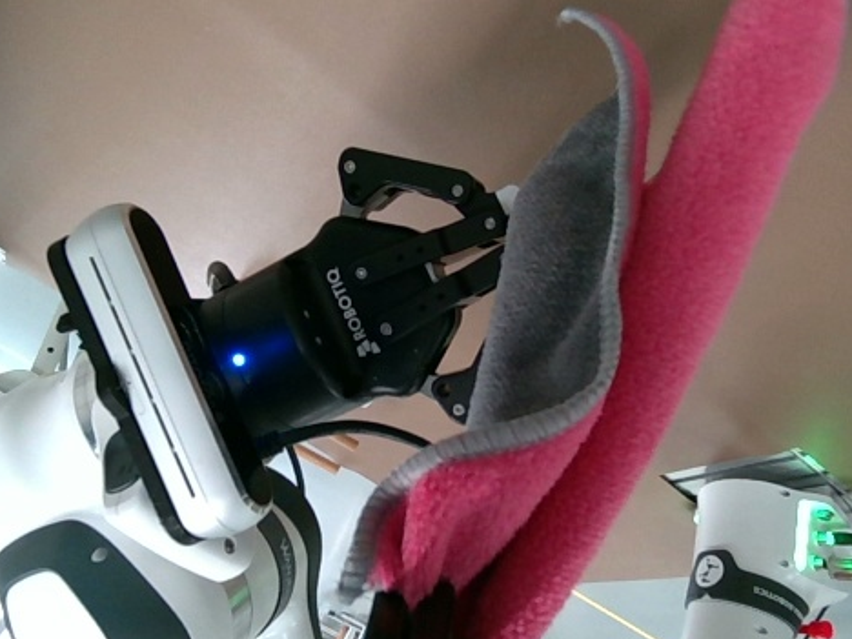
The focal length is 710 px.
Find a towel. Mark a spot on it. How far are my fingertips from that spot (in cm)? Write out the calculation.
Where the fingertips would meet: pixel (418, 623), depth: about 16.4 cm
Towel: pixel (625, 264), depth: about 17.3 cm
Ahead = object depth - fingertip depth = 17.3 - 16.4 = 0.9 cm
Right of the fingertips: about 5.0 cm
Down from the fingertips: about -8.5 cm
Total distance = sqrt(ahead^2 + right^2 + down^2) = sqrt(0.9^2 + 5.0^2 + (-8.5)^2) = 9.9 cm
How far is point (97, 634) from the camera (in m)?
0.296
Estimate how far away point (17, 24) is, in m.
0.654
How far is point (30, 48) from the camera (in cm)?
67.3
